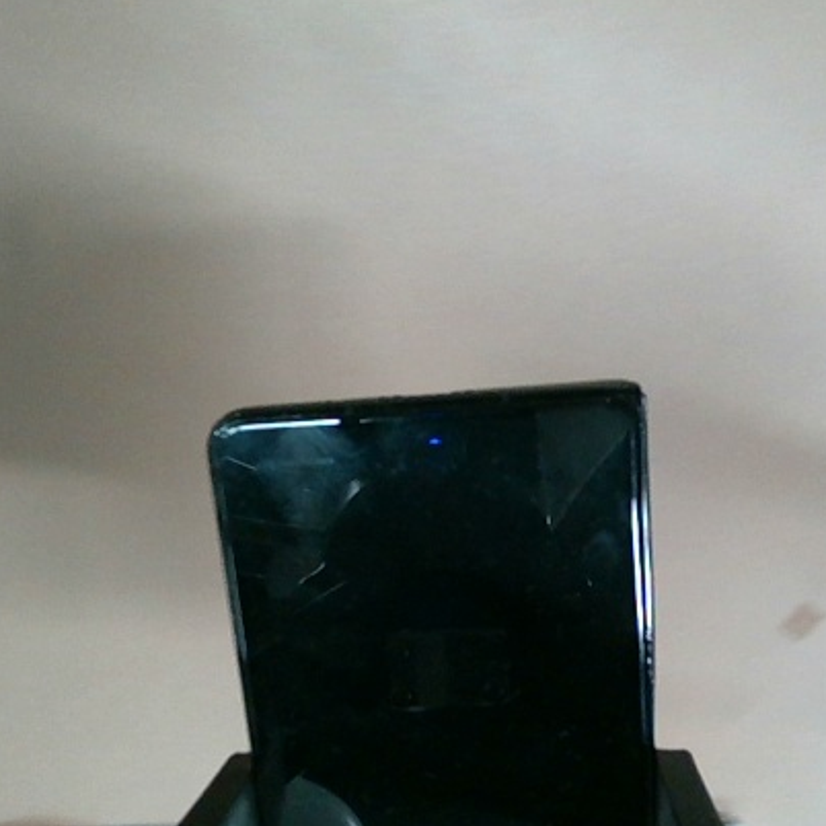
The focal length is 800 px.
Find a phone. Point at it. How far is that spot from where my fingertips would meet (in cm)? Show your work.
Where the fingertips would meet: pixel (464, 778), depth ≈ 16.4 cm
Phone: pixel (436, 555), depth ≈ 13.3 cm
Forward = object depth − fingertip depth = 13.3 − 16.4 = -3.1 cm
Right of the fingertips ≈ -0.3 cm
Down from the fingertips ≈ -4.9 cm
Straight-line distance = √(forward² + right² + down²) = √((-3.1)² + (-0.3)² + (-4.9)²) = 5.8 cm
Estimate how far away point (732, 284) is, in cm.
35.3
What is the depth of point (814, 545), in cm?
46.8
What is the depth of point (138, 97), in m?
0.238
